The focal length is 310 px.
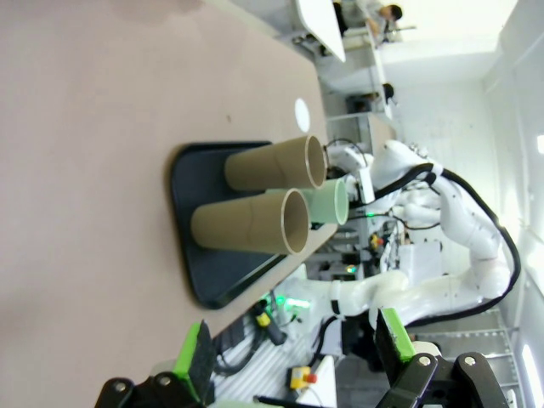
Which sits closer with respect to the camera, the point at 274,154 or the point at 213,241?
the point at 213,241

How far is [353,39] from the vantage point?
332.2cm

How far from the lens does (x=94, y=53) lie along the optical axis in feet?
0.998

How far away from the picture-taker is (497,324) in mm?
3613

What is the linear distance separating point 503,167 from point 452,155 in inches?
34.04

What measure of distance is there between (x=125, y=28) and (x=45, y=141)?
20.1cm

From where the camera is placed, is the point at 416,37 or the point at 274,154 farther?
the point at 416,37

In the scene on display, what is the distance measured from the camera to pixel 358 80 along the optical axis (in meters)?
3.595

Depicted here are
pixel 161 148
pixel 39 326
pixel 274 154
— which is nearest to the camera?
pixel 39 326

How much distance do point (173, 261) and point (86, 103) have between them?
0.242 meters

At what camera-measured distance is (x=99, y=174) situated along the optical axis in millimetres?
319

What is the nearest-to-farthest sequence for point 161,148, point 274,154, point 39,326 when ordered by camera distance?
point 39,326 → point 161,148 → point 274,154

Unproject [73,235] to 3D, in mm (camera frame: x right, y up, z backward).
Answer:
(-216, -28, -287)

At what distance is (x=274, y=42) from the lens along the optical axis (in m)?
0.747

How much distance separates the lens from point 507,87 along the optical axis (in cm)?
314.3

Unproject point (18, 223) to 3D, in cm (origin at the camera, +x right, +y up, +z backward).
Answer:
(-24.8, -1.5, -22.8)

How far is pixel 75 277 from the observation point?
0.282m

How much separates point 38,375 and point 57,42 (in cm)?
36.5

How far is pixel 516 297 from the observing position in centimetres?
340.9

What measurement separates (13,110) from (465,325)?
5.126m

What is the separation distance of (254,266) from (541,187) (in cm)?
403.8

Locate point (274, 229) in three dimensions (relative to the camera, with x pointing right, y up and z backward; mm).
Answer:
(1, -24, -366)

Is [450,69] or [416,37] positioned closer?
[416,37]
